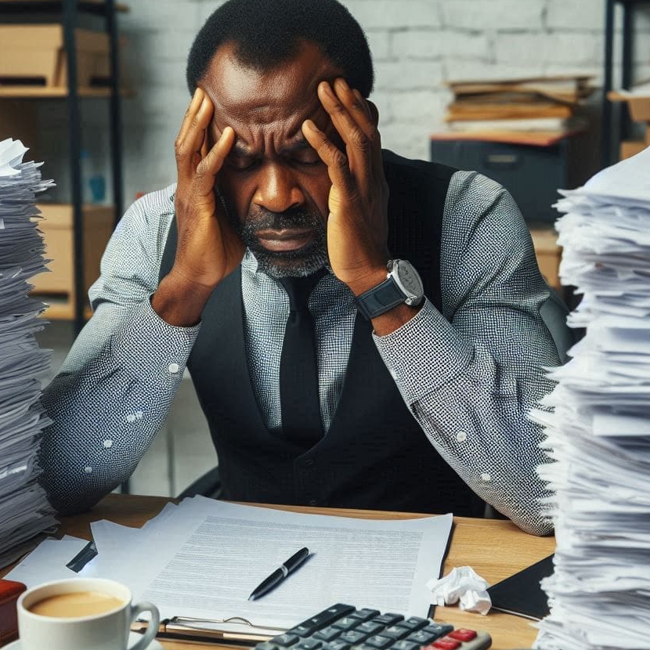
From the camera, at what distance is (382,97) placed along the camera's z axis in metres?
3.19

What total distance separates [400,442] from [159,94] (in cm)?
229

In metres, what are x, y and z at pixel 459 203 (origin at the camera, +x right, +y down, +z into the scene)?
(0.18, -0.17, 1.42)

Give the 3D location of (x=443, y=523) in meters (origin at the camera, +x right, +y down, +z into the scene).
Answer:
(0.12, 0.20, 1.04)

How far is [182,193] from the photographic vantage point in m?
1.26

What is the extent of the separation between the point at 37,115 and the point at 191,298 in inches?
95.1

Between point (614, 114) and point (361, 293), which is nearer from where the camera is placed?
point (361, 293)

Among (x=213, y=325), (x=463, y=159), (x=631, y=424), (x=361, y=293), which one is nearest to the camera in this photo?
(x=631, y=424)

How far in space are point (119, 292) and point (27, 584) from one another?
24.6 inches

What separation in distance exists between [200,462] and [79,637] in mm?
2587

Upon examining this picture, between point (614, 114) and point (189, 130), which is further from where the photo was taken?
point (614, 114)

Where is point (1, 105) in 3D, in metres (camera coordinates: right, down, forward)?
(-0.98, -0.66, 3.11)

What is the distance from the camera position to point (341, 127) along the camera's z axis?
1.21 meters

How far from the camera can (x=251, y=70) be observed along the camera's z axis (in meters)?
1.20

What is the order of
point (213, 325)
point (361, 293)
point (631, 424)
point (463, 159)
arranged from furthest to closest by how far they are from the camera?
1. point (463, 159)
2. point (213, 325)
3. point (361, 293)
4. point (631, 424)

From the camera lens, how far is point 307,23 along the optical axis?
1.25m

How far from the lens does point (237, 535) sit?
1.00 meters

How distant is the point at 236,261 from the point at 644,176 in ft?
2.24

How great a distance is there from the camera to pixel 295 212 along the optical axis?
124 centimetres

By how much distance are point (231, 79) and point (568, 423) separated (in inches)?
26.9

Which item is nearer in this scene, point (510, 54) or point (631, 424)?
point (631, 424)

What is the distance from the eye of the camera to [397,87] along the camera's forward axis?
3.18 meters

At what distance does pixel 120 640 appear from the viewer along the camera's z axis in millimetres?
681
